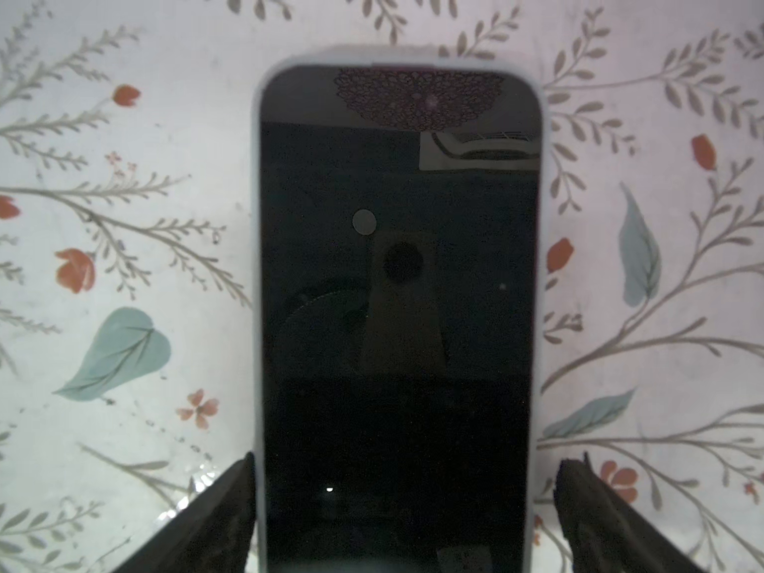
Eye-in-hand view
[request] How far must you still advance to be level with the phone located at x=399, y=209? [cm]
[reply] Only counting the approach direction, the phone located at x=399, y=209 is forward of the fingertip plane by 2.9 cm.
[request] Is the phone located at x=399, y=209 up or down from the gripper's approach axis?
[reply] In gripper coordinates, the vertical direction toward the phone located at x=399, y=209 is up.
